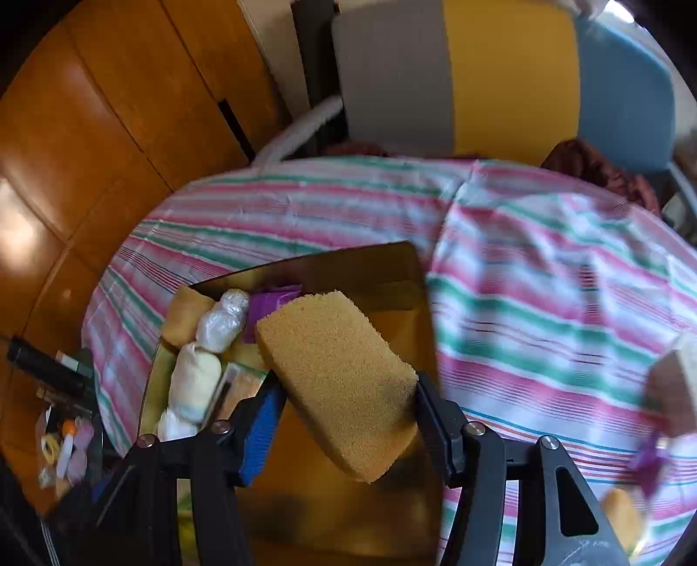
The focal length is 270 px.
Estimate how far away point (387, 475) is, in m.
0.169
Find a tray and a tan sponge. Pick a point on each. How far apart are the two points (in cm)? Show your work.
Tray: at (348, 513), depth: about 15.9 cm
Tan sponge: at (337, 379), depth: about 10.5 cm
Difference across the image: about 13.1 cm
Depth difference = 15.9 - 10.5 = 5.4 cm
Total distance = sqrt(difference across the image^2 + depth difference^2) = sqrt(13.1^2 + 5.4^2) = 14.2 cm
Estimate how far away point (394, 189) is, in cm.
33.2
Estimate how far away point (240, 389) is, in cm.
21.6
